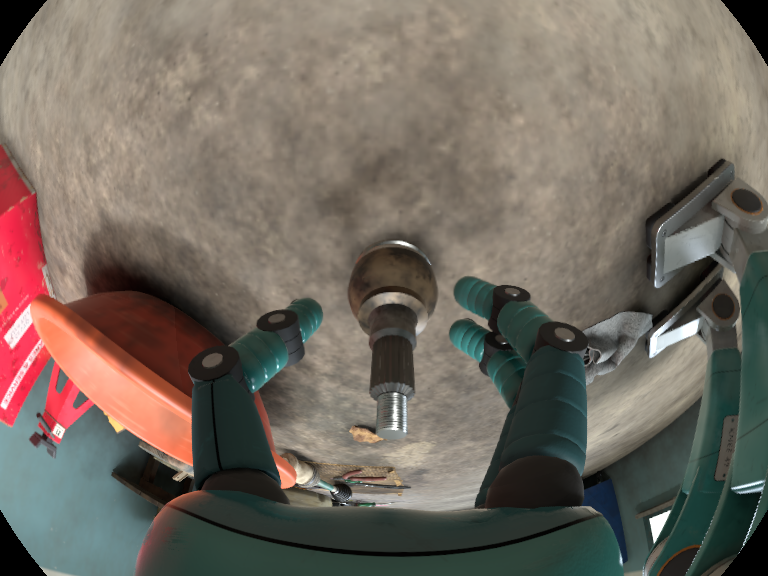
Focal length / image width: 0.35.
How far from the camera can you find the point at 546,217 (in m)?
0.189

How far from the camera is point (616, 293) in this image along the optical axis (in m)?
0.234

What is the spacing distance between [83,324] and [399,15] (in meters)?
0.313

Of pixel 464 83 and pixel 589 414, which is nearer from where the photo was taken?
pixel 464 83

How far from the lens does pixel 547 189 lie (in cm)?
17.4

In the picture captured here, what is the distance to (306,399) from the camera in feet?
1.227

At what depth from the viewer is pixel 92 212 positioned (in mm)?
179

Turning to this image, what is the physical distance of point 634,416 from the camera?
0.543m

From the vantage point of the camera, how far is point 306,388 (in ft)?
1.157

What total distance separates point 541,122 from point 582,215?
0.092 m

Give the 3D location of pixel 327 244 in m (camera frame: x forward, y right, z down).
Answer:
(0.213, -0.046, -0.036)

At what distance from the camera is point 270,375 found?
90 millimetres

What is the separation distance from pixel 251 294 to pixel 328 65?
0.710 ft

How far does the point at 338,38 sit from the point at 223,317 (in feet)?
0.966

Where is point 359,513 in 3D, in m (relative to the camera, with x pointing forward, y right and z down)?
(0.029, -0.004, 0.033)

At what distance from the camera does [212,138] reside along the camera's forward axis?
0.154 m

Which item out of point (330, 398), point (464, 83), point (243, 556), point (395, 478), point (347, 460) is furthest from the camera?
point (395, 478)

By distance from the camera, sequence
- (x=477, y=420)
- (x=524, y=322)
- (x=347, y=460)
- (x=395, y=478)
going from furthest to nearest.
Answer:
(x=395, y=478)
(x=347, y=460)
(x=477, y=420)
(x=524, y=322)

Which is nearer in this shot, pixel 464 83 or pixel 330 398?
pixel 464 83

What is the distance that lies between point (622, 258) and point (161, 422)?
782 millimetres

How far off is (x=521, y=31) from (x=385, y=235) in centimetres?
19.2

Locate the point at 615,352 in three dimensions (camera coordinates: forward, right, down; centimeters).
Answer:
(26.6, 32.2, 9.0)
